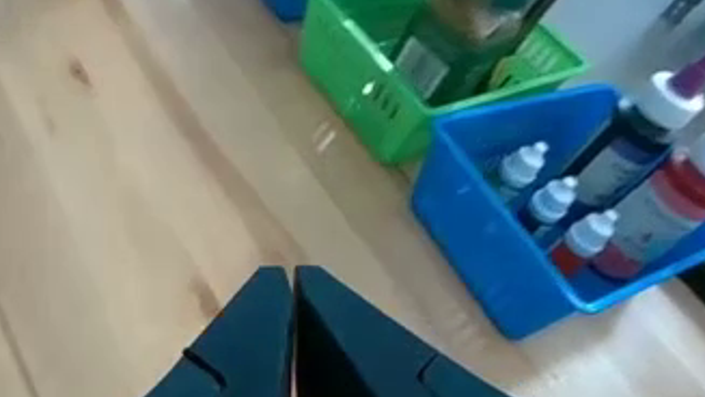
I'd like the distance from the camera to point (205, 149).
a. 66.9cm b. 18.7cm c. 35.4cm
c. 35.4cm
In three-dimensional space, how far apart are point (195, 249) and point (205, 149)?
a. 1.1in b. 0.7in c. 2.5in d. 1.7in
c. 2.5in
